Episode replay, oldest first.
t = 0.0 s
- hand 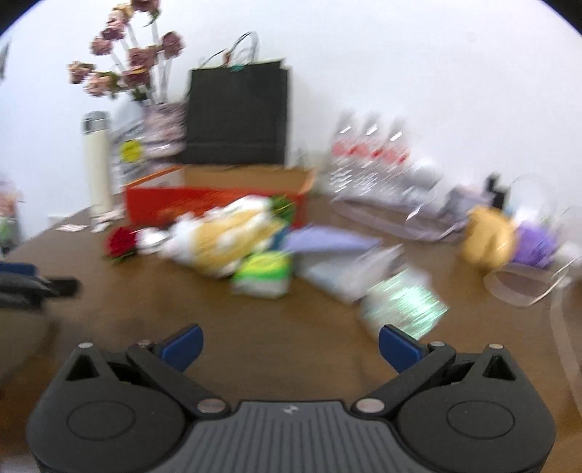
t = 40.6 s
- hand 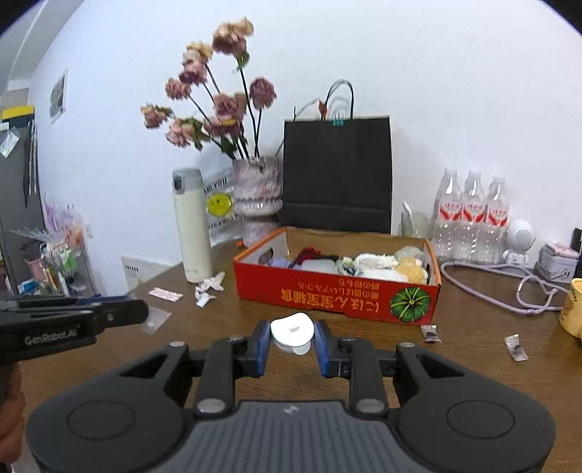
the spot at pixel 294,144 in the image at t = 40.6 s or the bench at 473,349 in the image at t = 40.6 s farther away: spot at pixel 294,144 in the image at t = 40.6 s
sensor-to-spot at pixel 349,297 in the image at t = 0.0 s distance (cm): 27
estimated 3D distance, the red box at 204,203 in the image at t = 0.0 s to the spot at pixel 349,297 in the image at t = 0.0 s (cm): 27
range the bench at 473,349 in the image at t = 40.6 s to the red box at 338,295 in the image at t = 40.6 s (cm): 22
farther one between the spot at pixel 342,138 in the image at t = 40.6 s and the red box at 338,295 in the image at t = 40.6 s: spot at pixel 342,138 in the image at t = 40.6 s
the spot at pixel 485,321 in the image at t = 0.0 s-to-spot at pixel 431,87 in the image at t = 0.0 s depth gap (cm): 27
